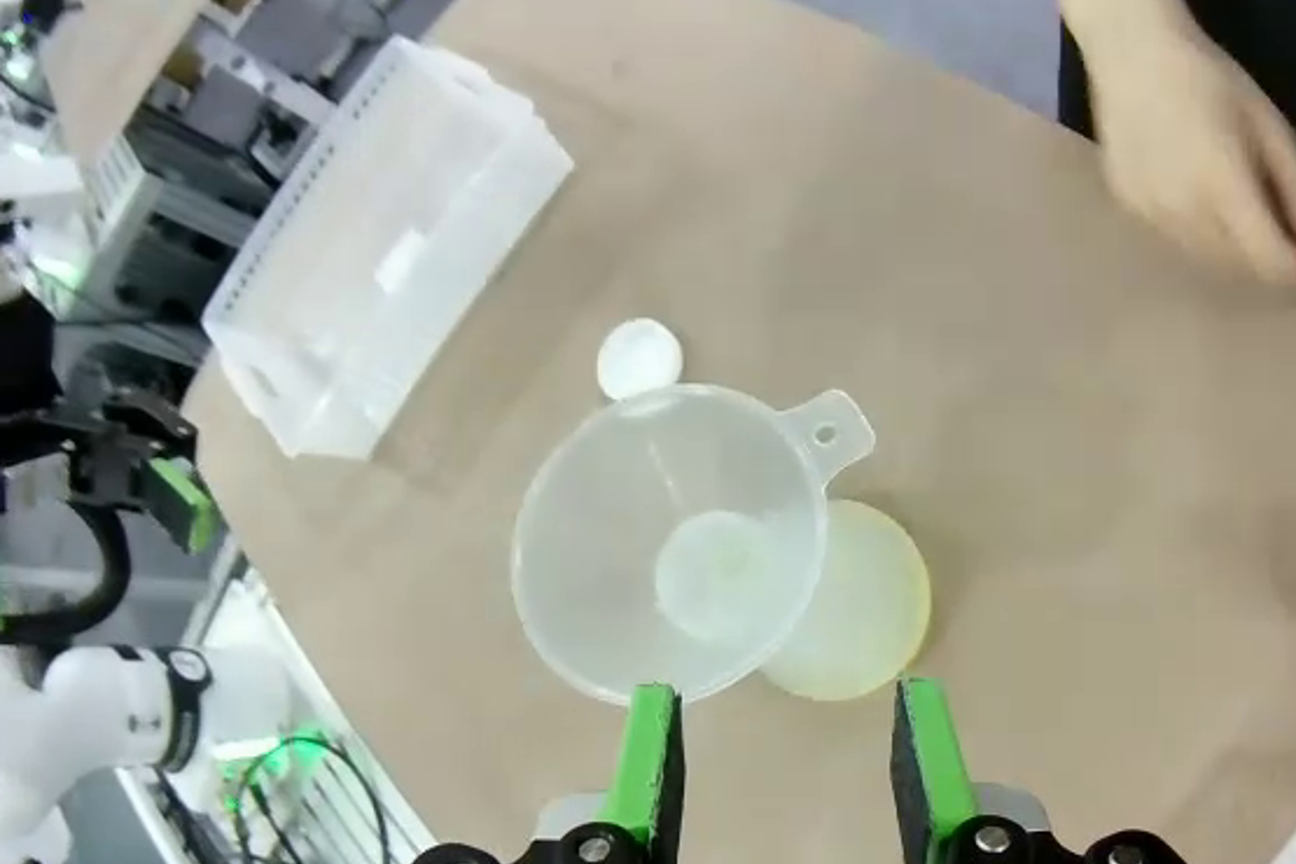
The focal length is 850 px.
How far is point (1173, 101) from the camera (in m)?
0.322
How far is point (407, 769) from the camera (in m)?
0.532
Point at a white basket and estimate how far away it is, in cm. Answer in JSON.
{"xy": [416, 187], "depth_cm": 61.8}
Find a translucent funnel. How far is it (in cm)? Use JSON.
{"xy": [671, 526], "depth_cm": 29.8}
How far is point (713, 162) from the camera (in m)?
0.518
